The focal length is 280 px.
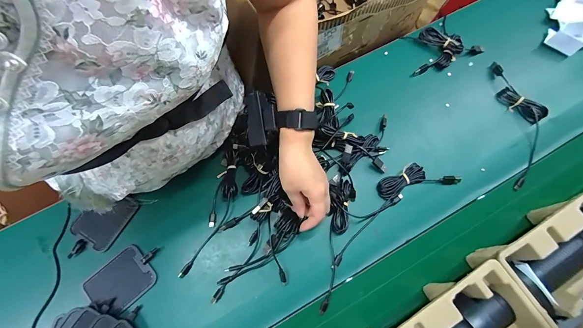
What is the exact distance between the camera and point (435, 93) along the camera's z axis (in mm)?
572

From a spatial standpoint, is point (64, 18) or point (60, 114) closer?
point (64, 18)

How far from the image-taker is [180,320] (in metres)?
0.435

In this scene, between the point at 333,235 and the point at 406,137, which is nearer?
the point at 333,235

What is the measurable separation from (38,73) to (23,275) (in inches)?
18.83

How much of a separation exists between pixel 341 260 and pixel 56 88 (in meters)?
0.417

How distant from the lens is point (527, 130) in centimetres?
54.6

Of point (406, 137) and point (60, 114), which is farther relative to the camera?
point (406, 137)

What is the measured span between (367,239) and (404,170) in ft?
0.463

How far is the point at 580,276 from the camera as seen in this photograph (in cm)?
40.0

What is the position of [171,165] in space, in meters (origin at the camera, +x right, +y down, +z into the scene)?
(-0.159, 0.002, 0.377)

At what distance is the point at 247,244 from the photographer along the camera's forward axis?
468 millimetres

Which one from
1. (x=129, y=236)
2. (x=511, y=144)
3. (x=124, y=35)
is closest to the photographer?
(x=124, y=35)

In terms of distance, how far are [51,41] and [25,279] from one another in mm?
501

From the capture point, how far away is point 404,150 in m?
0.517

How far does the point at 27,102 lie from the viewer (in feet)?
0.556

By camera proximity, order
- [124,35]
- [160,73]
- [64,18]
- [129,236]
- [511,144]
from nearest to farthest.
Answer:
[64,18] < [124,35] < [160,73] < [129,236] < [511,144]

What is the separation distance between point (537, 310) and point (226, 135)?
0.496 meters

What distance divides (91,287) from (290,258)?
316 mm

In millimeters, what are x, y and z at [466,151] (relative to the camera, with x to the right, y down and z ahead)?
(327, -23, 528)

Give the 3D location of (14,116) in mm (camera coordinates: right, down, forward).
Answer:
(-164, -28, 168)

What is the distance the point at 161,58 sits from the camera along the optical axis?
0.200 m

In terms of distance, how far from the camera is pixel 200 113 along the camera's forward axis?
357 millimetres
